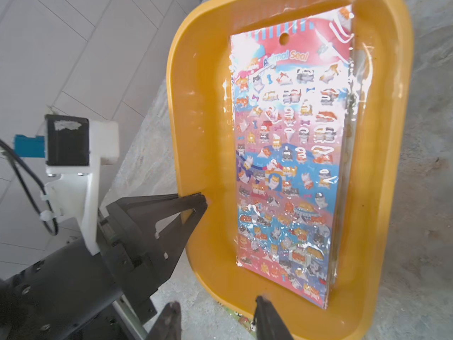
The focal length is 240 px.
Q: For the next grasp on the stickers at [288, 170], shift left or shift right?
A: Right for the stickers at [288, 170].
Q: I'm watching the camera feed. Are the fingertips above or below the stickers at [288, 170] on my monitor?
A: The fingertips appear below the stickers at [288, 170] in the photo.
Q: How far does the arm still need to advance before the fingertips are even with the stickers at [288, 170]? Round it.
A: 12 centimetres more.
